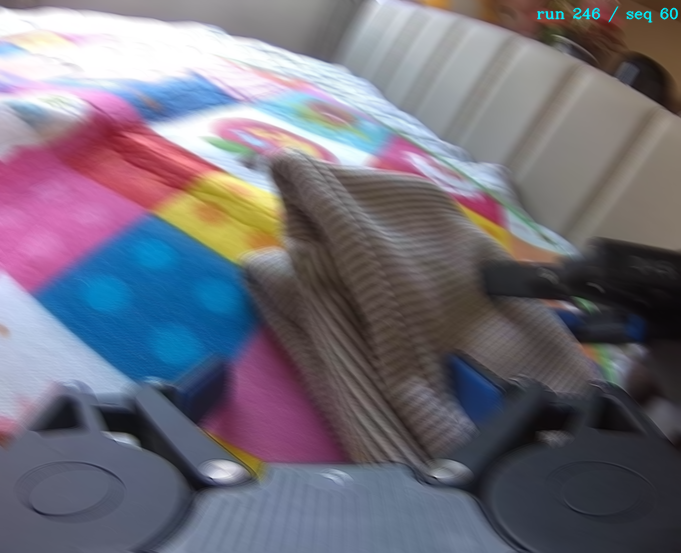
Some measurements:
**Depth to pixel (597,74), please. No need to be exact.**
Maybe 486 mm.

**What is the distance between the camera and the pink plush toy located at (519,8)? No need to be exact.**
Depth: 984 mm.

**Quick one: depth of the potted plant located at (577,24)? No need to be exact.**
I'd estimate 618 mm.

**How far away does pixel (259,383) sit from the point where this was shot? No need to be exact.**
It's about 151 mm away.

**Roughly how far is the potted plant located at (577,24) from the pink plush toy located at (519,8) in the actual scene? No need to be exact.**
My estimate is 509 mm.

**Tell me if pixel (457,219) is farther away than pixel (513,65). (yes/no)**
no

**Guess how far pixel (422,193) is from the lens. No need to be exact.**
Roughly 177 mm from the viewpoint.

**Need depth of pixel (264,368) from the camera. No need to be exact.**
About 158 mm.

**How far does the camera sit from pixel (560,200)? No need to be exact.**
The camera is 550 mm from pixel (560,200).

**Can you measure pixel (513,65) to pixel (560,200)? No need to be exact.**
I'd say 310 mm.

